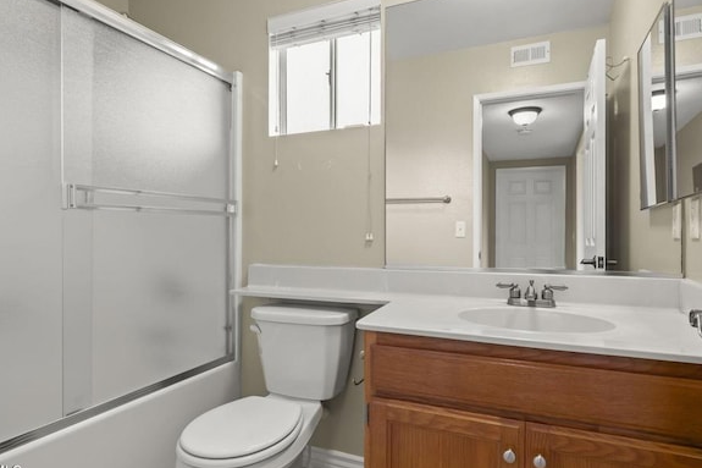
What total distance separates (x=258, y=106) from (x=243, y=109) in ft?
0.29

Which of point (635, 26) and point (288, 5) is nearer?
point (635, 26)

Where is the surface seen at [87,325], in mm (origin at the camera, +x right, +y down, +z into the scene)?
(-921, 320, 1463)

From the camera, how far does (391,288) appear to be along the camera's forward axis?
71.2 inches

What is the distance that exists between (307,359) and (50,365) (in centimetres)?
87

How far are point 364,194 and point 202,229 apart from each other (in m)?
0.78

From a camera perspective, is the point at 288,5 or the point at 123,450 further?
the point at 288,5

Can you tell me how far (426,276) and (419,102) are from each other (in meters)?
0.75

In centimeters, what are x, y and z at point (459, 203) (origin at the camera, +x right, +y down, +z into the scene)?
(45, -13, 170)

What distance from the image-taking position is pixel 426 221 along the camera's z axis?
1.76 meters

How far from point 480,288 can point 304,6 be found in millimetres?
1536

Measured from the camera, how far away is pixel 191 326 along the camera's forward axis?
6.22 ft

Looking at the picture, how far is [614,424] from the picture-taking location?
983 mm

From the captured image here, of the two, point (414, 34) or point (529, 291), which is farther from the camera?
point (414, 34)

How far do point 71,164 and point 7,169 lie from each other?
0.61 ft

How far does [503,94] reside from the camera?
1.63 m

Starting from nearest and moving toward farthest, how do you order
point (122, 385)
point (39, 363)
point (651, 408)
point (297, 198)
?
point (651, 408) < point (39, 363) < point (122, 385) < point (297, 198)

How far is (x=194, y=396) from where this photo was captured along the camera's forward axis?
6.09ft

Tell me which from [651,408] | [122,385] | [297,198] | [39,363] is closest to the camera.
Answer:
[651,408]

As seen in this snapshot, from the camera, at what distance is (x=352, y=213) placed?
74.7 inches

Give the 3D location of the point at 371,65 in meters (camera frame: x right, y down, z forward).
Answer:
(0.09, -0.76, 1.86)

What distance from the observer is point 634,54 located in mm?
1431

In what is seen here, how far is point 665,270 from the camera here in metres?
1.39
